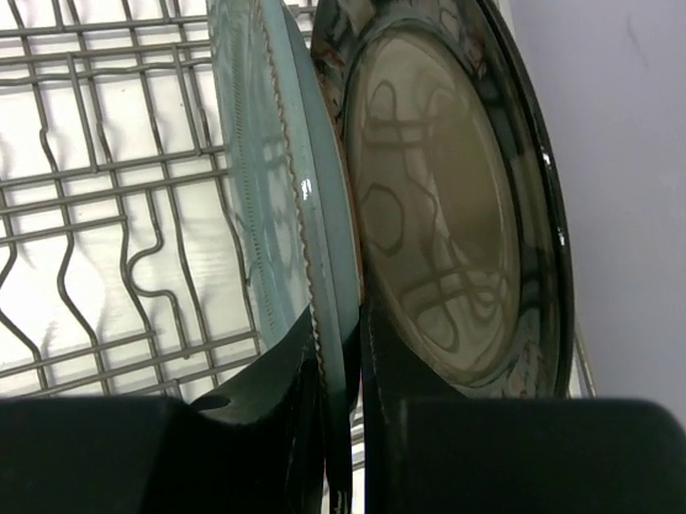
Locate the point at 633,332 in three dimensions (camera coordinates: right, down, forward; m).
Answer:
(0.212, 0.055, 0.344)

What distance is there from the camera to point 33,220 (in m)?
0.277

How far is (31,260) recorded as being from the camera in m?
0.276

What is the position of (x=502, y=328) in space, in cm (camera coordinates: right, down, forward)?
(5.1, 2.3, 15.3)

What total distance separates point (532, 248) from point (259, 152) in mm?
126

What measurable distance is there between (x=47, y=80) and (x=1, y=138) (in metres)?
0.041

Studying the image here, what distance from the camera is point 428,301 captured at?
0.196 m

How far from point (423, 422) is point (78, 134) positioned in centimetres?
30.9

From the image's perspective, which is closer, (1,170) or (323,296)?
(323,296)

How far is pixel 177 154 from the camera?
297 millimetres

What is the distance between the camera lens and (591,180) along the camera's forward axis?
35.8 cm

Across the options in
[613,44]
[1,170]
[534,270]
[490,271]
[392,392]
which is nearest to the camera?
[392,392]

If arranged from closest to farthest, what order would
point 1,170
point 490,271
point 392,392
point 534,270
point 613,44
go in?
point 392,392 → point 534,270 → point 490,271 → point 1,170 → point 613,44

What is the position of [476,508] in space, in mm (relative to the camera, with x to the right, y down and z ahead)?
(8, 15, 30)

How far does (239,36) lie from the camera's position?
0.188m

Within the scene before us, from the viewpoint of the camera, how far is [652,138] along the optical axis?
30.4 cm

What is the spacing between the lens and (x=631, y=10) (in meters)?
0.302

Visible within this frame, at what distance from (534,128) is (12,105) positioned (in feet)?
0.952

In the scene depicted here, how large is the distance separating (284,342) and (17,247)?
23.7 centimetres

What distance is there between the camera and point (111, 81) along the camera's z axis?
294 mm

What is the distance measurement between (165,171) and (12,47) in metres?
0.108

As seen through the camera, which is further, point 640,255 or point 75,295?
point 640,255

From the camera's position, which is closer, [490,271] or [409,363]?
[409,363]
